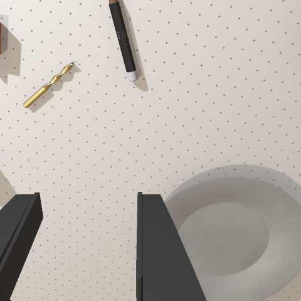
Of the pencil at (123, 39) and the plate at (241, 236), the more remote from the camera is the plate.
The distance from the camera to pixel (48, 204) minus the distance to pixel (59, 75) comes out to 69 millimeters.
Between pixel (72, 201) and pixel (83, 79), the nearer to the camera turns out to be pixel (83, 79).
In the real scene, the pencil at (123, 39) and the plate at (241, 236) are separated by 269 millimeters, point to point.
